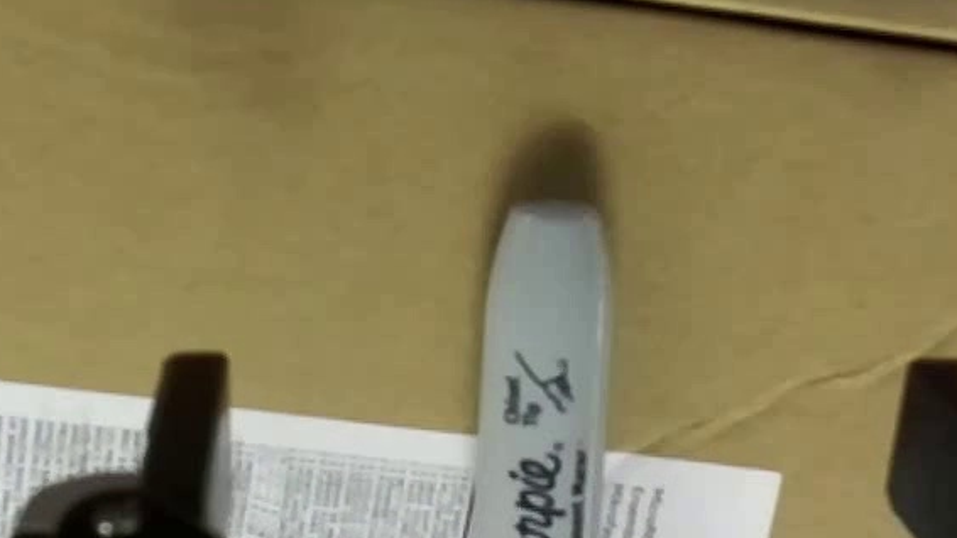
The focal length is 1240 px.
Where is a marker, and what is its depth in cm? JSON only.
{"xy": [548, 298], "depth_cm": 18.7}
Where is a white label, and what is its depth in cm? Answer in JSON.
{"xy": [352, 489], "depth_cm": 20.4}
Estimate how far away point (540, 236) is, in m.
0.188
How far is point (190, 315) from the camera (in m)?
0.195
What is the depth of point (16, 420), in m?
0.197
